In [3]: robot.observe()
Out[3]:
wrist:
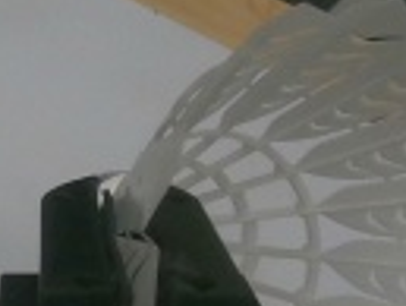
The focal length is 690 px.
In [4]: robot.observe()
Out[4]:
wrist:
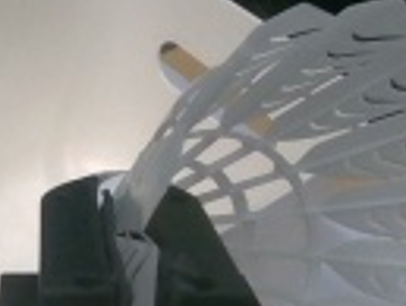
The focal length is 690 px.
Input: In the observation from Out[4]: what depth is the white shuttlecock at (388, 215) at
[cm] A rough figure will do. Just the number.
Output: 18
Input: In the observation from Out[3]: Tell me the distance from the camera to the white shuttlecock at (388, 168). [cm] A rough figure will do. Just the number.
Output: 16
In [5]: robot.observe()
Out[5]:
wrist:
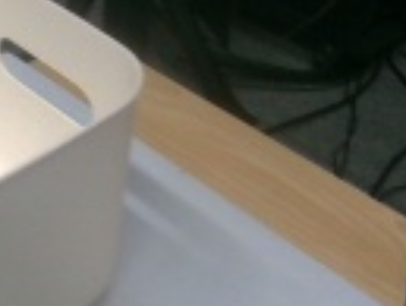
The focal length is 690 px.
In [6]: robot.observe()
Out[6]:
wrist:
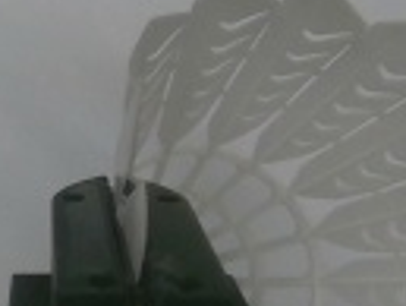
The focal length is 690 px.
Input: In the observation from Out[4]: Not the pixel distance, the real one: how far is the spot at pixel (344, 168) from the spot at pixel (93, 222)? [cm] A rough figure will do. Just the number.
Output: 9
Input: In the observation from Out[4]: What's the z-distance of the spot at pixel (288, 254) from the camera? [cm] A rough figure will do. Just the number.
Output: 18
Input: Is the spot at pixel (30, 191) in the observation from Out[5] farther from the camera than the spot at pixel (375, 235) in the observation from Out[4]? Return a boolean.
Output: true
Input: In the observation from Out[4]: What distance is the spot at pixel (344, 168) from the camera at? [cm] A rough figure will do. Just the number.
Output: 18
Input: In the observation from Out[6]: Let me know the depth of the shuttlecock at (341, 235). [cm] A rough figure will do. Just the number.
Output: 17
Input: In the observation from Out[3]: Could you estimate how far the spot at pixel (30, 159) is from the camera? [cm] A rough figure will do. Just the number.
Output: 34
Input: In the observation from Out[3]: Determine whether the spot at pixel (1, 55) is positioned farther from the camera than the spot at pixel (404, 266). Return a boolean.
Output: true
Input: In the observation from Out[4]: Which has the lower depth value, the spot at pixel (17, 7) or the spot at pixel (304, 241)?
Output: spot at pixel (304, 241)
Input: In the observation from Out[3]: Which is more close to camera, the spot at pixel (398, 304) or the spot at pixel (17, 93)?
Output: spot at pixel (398, 304)
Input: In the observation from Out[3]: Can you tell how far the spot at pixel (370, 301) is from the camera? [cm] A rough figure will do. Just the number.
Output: 18
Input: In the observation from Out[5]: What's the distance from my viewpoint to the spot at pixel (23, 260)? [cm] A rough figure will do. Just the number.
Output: 29
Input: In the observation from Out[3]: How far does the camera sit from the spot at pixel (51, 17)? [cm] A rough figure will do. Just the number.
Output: 42
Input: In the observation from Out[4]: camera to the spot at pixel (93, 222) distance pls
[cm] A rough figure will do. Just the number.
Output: 10
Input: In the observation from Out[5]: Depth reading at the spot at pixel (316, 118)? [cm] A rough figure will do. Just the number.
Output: 164
